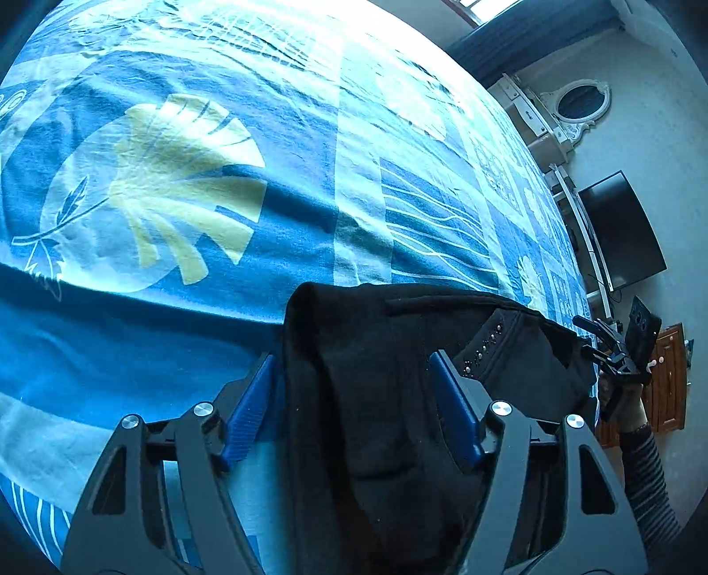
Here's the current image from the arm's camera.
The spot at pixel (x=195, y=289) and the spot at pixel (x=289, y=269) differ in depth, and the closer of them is the spot at pixel (x=195, y=289).
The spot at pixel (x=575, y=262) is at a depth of 78.9 cm.
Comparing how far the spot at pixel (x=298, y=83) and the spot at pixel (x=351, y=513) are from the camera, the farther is the spot at pixel (x=298, y=83).
